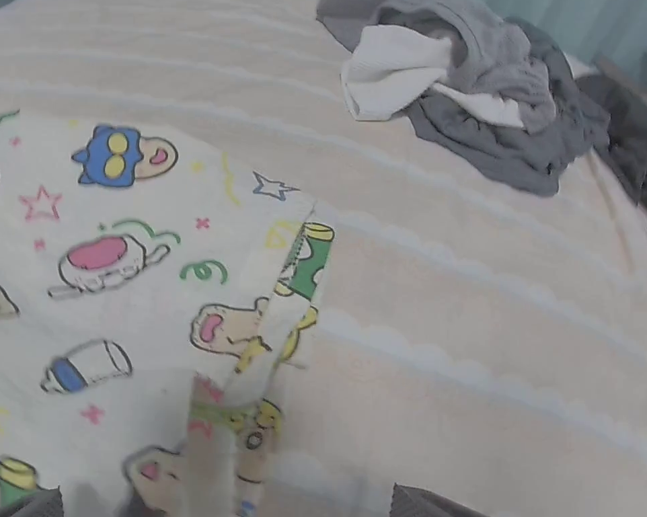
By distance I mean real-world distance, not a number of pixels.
the spot at [430, 43] to the spot at [284, 169] straight line: 20.8 centimetres
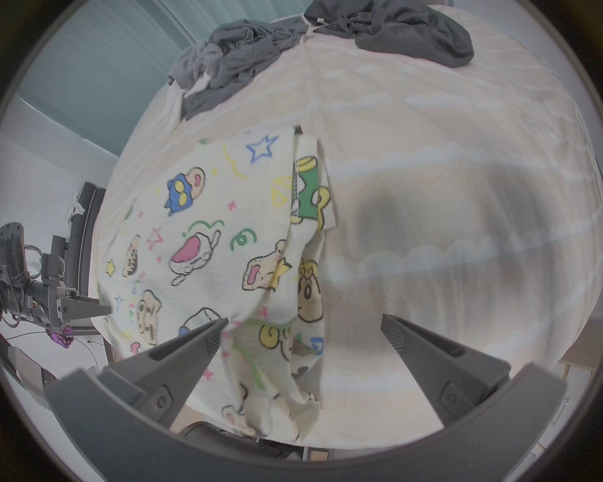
the spot at [226, 285] to the spot at [384, 135] straight line: 16.6 centimetres
